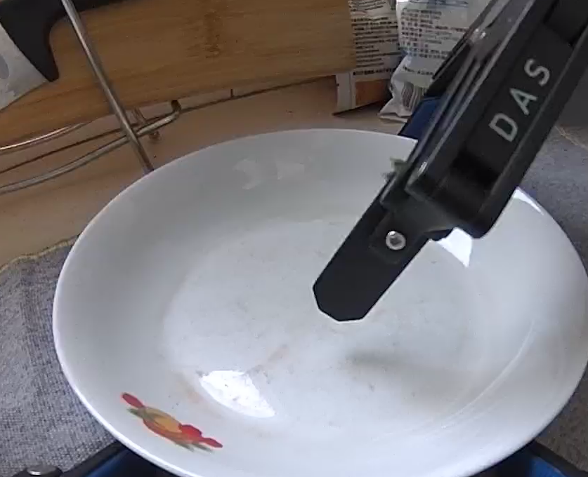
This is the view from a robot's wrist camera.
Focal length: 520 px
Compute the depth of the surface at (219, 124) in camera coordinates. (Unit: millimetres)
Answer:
342 millimetres or so.
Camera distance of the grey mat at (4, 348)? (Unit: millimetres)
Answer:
It's about 186 millimetres away.
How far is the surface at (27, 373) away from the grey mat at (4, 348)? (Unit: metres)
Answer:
That's roughly 0.023 metres.
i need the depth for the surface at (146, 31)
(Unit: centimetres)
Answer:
Approximately 23.0 centimetres.
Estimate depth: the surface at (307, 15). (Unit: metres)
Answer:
I'd estimate 0.256 metres.
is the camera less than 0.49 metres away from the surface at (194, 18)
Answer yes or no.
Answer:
yes
